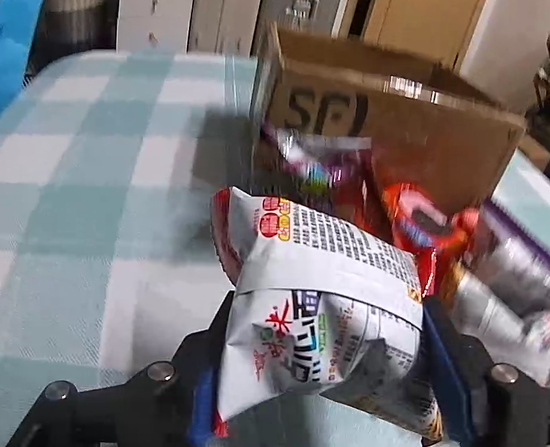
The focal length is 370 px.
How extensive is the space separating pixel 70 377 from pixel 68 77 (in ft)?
1.692

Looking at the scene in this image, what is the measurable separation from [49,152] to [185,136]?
16.6cm

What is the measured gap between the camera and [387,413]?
0.097m

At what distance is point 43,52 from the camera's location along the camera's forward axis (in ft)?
5.924

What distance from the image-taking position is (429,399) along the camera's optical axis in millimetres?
90

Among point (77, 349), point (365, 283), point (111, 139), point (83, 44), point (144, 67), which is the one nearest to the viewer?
point (365, 283)

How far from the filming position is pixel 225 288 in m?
0.270

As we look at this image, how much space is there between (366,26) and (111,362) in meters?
2.708

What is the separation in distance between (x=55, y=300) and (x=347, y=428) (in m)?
0.211

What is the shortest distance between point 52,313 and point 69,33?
213.9cm

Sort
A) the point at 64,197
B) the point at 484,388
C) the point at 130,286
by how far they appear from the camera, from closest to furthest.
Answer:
the point at 484,388, the point at 130,286, the point at 64,197

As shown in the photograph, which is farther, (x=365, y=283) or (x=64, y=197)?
(x=64, y=197)

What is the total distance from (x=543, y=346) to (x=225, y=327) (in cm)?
19.4

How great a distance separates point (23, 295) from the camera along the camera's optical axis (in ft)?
0.712

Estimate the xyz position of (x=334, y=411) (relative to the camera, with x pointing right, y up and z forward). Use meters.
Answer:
(0.033, -0.118, 0.206)

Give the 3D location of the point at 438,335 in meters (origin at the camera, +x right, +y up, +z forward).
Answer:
(0.042, -0.031, 0.087)

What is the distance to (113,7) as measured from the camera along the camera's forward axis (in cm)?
174.0

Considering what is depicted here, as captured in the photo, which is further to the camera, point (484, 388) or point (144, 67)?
point (144, 67)

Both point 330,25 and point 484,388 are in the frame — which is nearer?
point 484,388

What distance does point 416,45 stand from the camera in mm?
2603

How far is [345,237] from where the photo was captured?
0.358ft

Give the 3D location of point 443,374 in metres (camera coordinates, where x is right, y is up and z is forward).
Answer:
(0.041, -0.039, 0.081)

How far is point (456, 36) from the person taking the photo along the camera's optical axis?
2.651 meters
